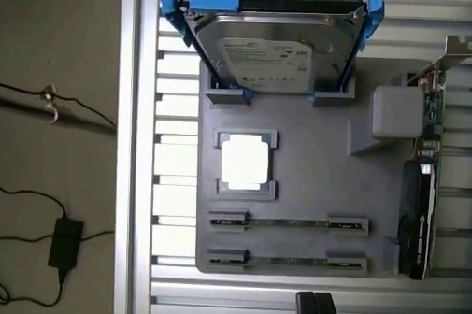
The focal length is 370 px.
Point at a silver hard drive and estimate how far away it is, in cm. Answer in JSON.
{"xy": [267, 58], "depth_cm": 25.1}
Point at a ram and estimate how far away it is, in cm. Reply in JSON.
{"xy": [288, 261], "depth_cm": 34.9}
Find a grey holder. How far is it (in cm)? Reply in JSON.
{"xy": [305, 171], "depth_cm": 34.6}
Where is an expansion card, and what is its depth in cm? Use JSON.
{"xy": [418, 222], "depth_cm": 27.5}
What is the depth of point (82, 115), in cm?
120.8
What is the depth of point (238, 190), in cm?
33.8
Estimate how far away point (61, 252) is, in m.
1.201
